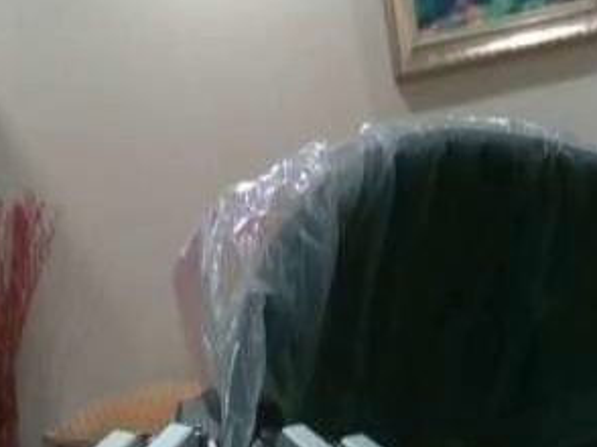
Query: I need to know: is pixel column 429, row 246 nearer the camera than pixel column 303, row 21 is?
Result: Yes.
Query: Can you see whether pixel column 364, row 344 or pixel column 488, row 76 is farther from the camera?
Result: Pixel column 488, row 76.
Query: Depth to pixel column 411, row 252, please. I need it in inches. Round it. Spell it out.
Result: Eleven inches.
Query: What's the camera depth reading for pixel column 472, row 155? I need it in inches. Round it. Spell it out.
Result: Eleven inches.
